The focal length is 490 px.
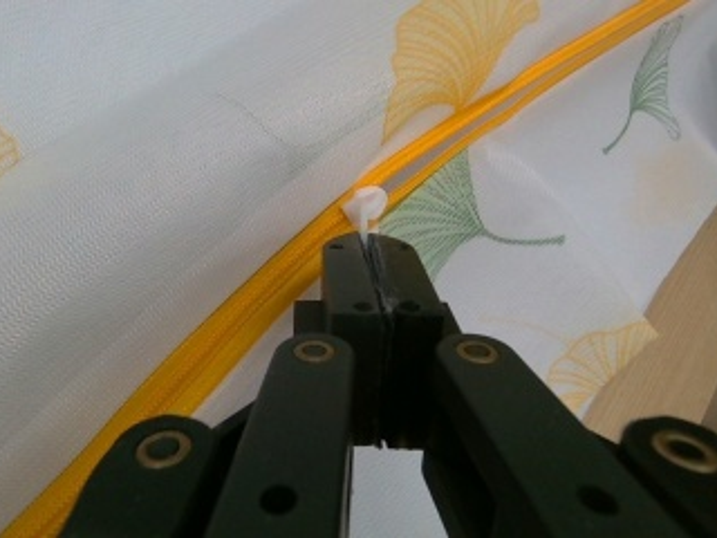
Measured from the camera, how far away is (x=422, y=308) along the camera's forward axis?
84 millimetres

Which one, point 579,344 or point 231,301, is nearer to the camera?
point 231,301

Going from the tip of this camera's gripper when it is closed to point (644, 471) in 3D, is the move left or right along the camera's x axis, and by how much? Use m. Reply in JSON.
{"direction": "right", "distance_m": 0.032}

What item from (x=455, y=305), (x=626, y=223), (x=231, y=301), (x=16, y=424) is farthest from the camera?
(x=626, y=223)

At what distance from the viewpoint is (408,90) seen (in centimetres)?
15.2

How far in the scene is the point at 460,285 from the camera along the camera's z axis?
6.32 inches

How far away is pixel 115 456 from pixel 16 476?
4.6 centimetres

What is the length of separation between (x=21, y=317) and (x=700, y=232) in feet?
0.961

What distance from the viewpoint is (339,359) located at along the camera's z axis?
7.2 centimetres

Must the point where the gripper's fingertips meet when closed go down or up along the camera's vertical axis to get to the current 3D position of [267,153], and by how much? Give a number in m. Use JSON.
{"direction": "up", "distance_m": 0.029}

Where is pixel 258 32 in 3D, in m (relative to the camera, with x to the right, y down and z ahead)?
(-0.028, -0.067, 0.136)

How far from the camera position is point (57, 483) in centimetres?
8.6

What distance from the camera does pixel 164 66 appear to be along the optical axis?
12.2 centimetres

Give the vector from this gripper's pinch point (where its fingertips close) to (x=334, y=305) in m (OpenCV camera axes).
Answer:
(-0.004, 0.004, -0.029)

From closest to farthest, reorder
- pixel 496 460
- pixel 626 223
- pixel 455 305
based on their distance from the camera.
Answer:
pixel 496 460 → pixel 455 305 → pixel 626 223

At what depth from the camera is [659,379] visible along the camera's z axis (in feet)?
0.755

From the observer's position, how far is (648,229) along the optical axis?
22.0 centimetres

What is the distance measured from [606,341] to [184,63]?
17.5 cm

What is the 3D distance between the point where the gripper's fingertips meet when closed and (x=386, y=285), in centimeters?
2.2

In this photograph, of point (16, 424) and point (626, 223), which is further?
point (626, 223)

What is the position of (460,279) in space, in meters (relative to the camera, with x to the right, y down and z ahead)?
(0.033, 0.003, 0.161)

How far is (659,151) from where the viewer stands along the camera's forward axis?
229mm

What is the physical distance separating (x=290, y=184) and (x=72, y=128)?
53 mm

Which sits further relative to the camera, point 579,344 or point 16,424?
point 579,344

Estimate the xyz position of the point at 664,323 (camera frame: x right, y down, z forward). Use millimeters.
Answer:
(141, 26, 238)

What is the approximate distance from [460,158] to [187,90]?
0.089 metres

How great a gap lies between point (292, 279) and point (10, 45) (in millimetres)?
84
